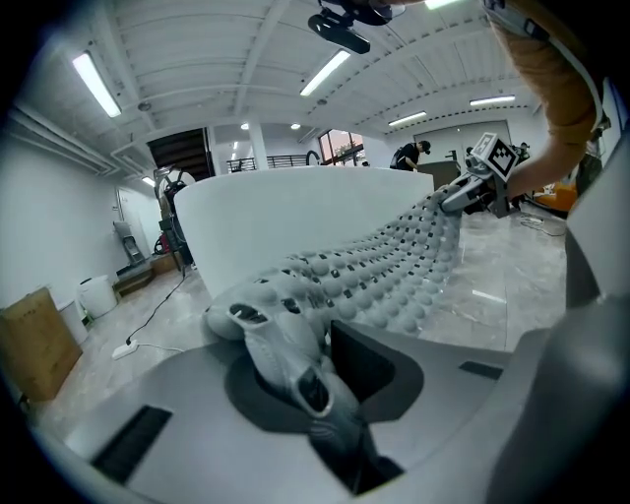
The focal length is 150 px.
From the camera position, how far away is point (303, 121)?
2.97 metres

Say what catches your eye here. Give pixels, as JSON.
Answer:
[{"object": "cardboard box", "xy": [34, 339]}]
